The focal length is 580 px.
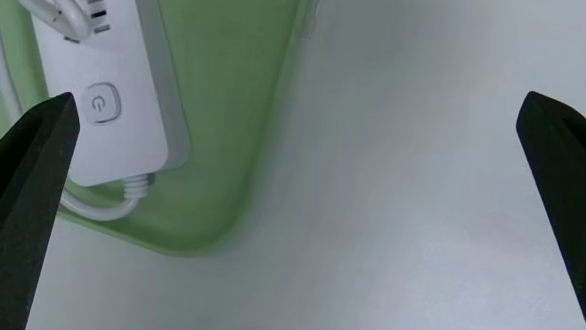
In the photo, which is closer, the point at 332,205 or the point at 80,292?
the point at 332,205

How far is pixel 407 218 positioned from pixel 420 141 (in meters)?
0.034

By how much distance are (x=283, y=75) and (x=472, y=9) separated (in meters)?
0.083

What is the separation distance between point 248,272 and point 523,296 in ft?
0.387

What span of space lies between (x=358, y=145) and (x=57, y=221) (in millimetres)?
152

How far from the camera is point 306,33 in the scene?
0.253m

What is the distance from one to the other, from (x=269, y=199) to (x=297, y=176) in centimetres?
1.7

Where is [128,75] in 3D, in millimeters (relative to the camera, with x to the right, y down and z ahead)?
(-68, -37, 234)

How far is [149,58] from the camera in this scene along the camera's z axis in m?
0.234

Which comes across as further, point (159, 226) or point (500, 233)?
point (159, 226)

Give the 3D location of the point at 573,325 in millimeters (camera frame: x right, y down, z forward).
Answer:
(114, 65, 250)

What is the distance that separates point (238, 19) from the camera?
256 millimetres

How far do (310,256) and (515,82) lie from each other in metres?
0.114

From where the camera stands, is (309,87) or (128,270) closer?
(309,87)

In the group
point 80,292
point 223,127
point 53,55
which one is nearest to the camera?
point 53,55

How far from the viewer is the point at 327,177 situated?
0.259 meters

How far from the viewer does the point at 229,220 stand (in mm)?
267

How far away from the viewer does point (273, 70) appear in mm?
256

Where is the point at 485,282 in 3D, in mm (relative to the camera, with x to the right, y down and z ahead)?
(81, 49, 253)

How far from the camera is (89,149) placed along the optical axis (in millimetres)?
239

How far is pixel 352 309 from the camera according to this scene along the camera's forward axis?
0.263m

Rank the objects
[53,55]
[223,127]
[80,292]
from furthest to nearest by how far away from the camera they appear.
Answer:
[80,292] → [223,127] → [53,55]

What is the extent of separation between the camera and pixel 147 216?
0.892ft
